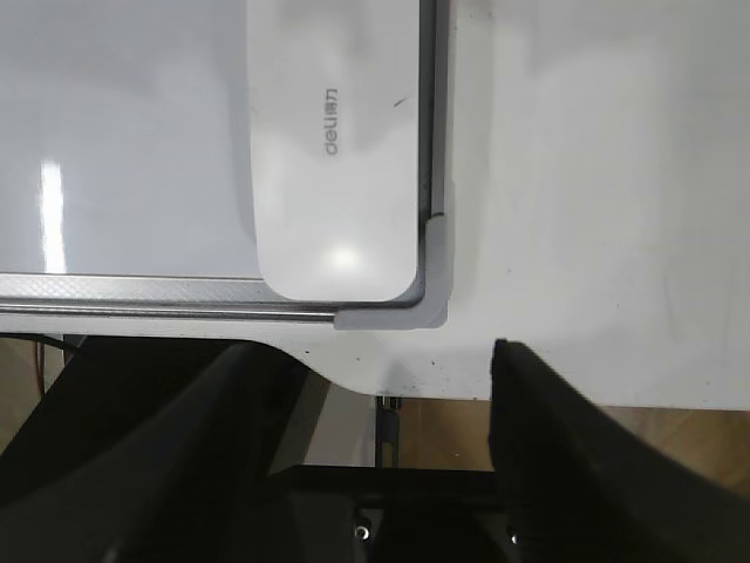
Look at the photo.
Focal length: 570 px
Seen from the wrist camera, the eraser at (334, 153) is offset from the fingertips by eleven millimetres to the left.
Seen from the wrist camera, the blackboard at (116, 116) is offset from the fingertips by one hundred four millimetres to the left.
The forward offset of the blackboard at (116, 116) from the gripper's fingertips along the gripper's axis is one hundred forty-nine millimetres.
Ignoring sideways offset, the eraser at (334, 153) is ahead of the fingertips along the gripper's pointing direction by one hundred two millimetres.
